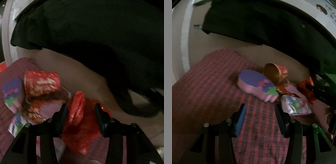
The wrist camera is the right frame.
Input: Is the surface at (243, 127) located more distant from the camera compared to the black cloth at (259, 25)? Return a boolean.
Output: false
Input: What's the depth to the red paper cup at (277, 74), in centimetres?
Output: 21.8
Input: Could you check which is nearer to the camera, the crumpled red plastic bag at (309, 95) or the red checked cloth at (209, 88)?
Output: red checked cloth
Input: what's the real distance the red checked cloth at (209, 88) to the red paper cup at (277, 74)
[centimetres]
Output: 18.8
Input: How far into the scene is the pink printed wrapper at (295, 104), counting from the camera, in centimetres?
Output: 18.2
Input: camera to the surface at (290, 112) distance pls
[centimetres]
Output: 16.3
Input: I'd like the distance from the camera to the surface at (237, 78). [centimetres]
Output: 22.2
